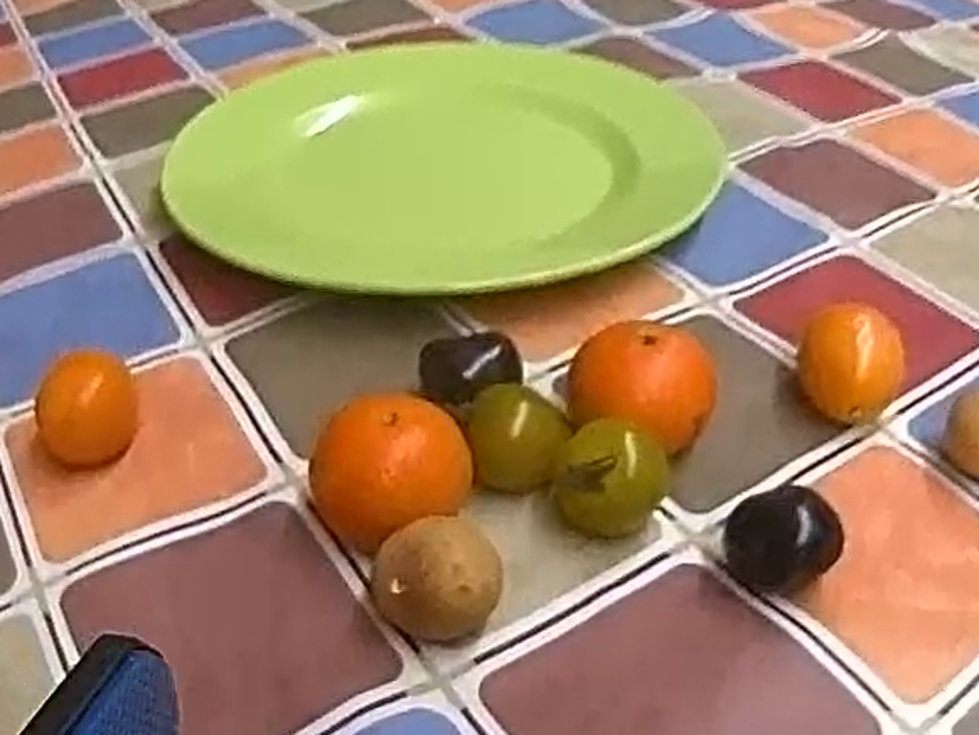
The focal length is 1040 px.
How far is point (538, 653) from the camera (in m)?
0.230
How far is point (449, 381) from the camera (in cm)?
28.4
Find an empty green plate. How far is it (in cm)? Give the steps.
Position in the image: (442, 169)
Endpoints: (160, 169), (727, 169)
Span in the image = 727 - 160 = 567 px
True span ≈ 22.0 cm
Distance from the camera = focal length * true span / span in the image = 1040 * 22.0 / 567 = 40.4 cm
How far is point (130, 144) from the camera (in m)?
0.438
